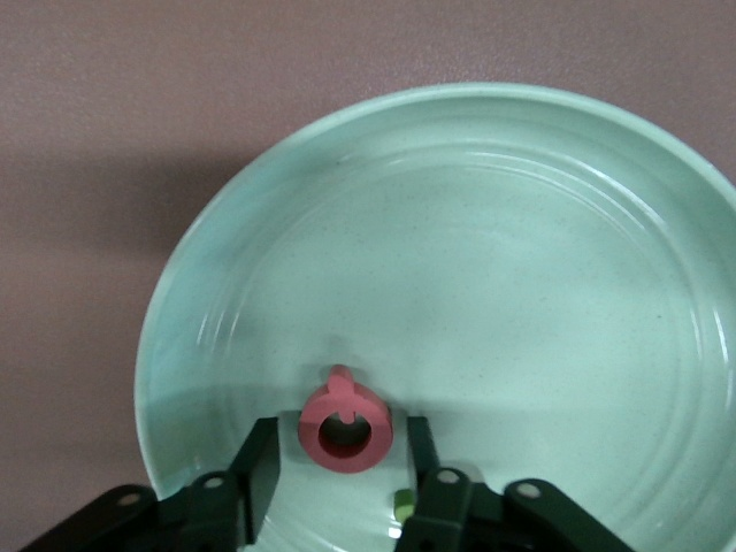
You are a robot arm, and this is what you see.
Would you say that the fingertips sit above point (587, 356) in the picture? No.
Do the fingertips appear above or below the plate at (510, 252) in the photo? The fingertips appear below the plate at (510, 252) in the photo.
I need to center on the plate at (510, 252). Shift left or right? Should be right.
